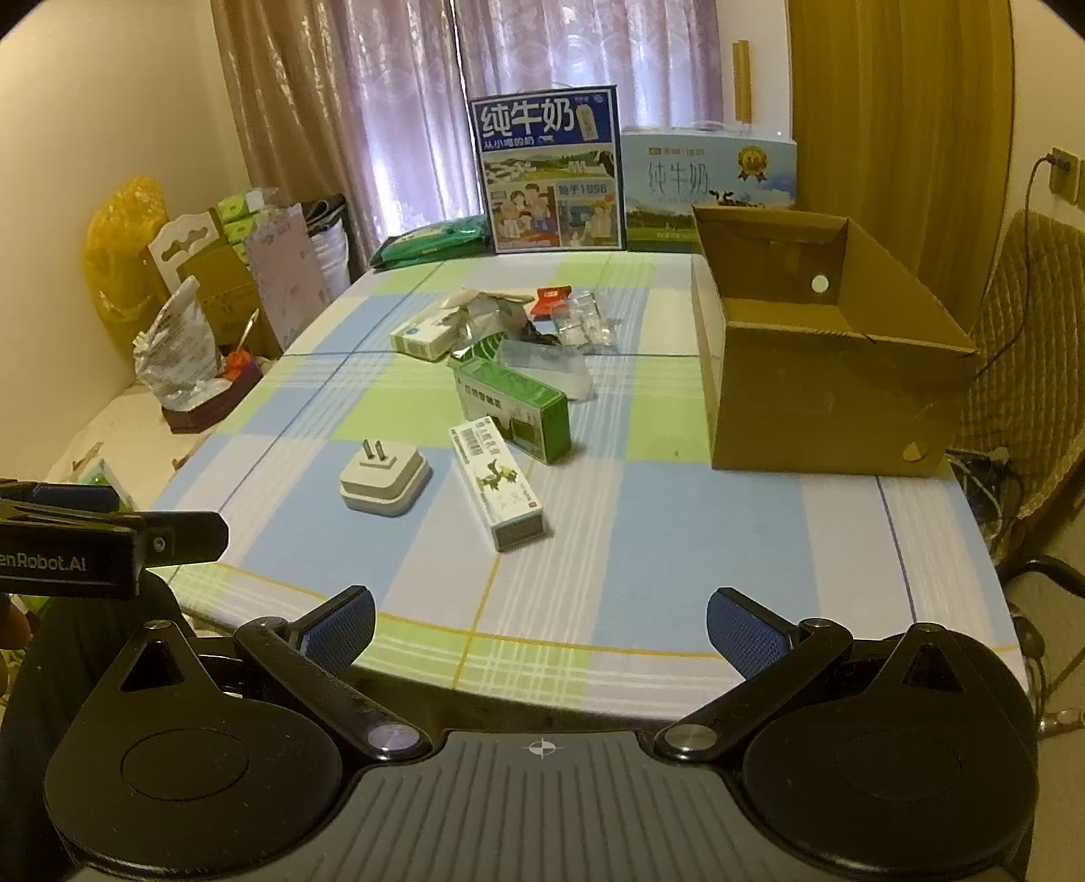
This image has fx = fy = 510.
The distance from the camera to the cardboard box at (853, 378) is 30.9 centimetres.
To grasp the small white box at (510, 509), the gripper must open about 4.0 centimetres.
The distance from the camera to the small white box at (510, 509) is 35.1 centimetres.
